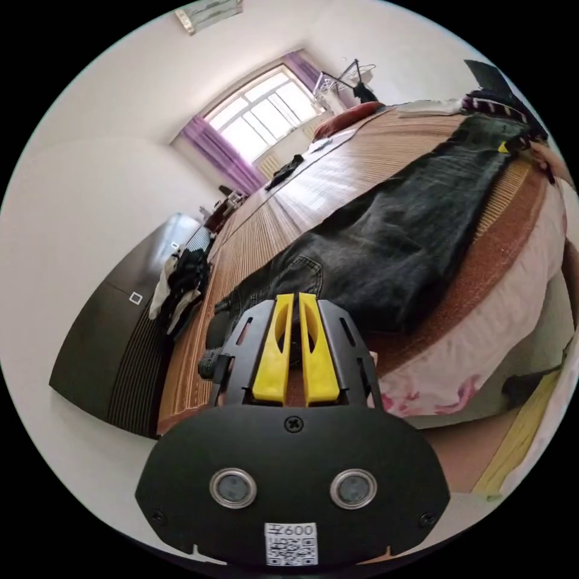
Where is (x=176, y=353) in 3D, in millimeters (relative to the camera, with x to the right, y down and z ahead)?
(-843, 432, 1032)

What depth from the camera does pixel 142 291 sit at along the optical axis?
1.280 meters

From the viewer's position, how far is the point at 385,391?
0.795ft

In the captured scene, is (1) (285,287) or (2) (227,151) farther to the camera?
(2) (227,151)

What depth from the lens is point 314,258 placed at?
1.526 feet

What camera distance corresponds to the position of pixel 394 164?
52.1 cm

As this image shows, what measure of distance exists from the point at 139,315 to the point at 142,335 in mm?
194

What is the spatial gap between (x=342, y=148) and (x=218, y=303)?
4.887 ft

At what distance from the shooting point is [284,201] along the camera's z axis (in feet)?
3.556

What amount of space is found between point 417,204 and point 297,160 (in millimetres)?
2043

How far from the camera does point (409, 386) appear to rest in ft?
0.732

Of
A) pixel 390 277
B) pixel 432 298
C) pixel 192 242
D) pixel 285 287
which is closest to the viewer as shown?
pixel 432 298

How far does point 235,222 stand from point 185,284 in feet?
3.996

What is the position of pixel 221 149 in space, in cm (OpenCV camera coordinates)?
(-210.0, -433.7, 373.1)

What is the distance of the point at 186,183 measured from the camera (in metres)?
3.214

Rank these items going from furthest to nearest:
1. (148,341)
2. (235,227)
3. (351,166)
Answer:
(235,227), (148,341), (351,166)

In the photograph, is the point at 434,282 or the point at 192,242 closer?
the point at 434,282

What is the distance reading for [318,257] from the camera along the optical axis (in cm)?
45.8

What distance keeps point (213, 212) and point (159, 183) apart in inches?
55.32

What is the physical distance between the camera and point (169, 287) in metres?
1.006

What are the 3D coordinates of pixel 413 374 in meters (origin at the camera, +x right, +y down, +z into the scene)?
(0.205, 0.135, 0.224)

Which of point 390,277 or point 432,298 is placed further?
point 390,277

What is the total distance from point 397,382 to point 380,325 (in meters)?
0.106
